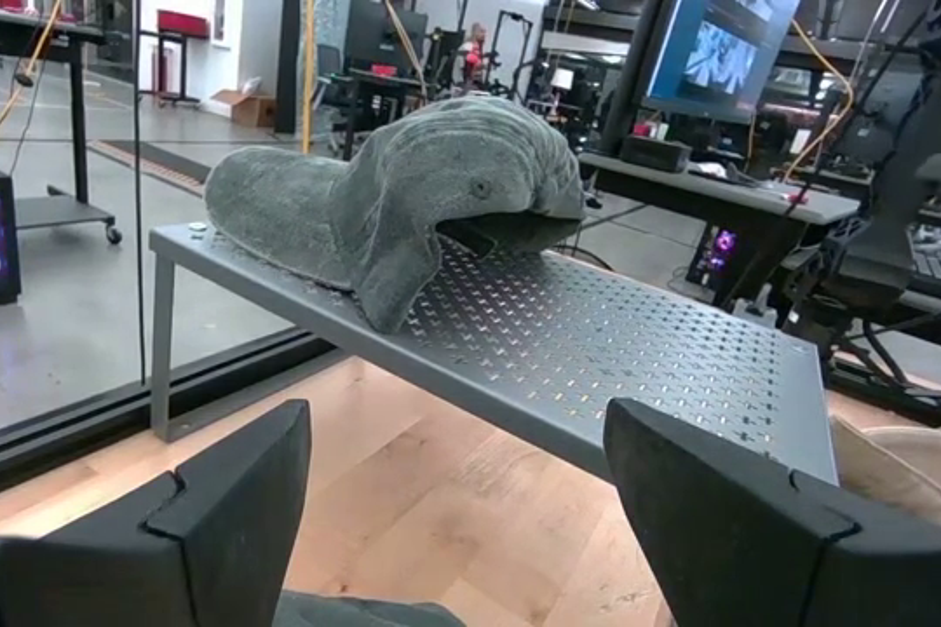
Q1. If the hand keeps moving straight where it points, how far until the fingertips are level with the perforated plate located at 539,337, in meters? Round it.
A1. Something like 0.15 meters.

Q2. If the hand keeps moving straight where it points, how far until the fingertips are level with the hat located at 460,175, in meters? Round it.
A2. Something like 0.17 meters.

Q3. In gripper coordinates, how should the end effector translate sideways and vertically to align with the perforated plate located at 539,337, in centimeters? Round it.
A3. You'd move 5 centimeters right and 4 centimeters down.

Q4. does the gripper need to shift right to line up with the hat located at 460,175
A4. Yep.

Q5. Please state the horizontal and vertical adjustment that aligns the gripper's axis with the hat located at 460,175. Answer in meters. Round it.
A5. It's 0.02 meters right and 0.03 meters up.

